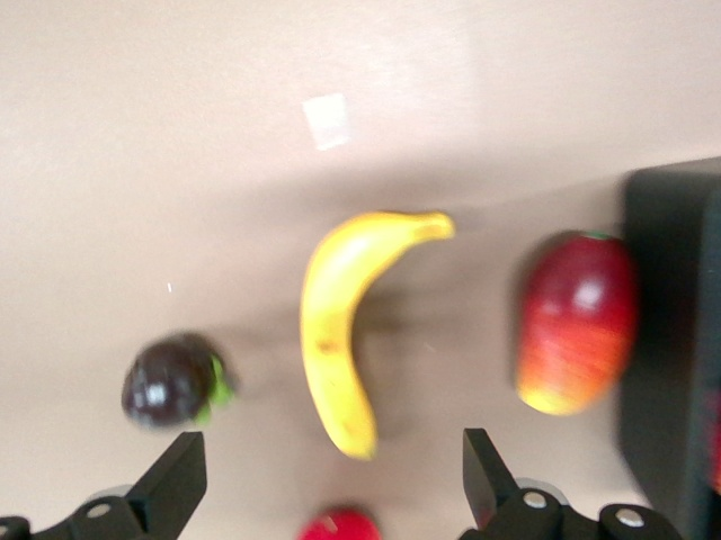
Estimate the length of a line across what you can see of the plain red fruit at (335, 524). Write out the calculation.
True size ≈ 5.4 cm
Edges: (306, 524), (374, 524)
Apparent size = 374 - 306 = 68 px
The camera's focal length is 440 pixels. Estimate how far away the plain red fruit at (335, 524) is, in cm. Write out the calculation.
Depth = focal length * true size / apparent size = 440 * 5.4 / 68 = 34.9 cm
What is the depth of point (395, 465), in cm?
35.1
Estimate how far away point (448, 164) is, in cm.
27.2
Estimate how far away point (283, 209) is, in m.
0.287
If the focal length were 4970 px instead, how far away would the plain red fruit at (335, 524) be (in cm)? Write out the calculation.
Depth = focal length * true size / apparent size = 4970 * 5.4 / 68 = 394.7 cm
